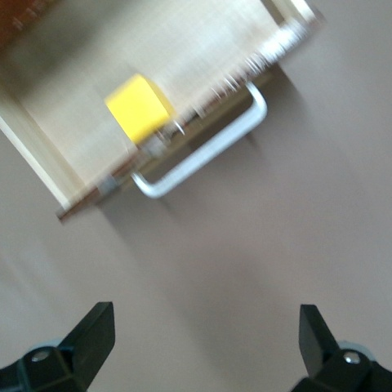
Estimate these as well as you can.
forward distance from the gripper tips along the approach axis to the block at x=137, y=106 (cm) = 17
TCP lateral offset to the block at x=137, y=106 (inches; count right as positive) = -3
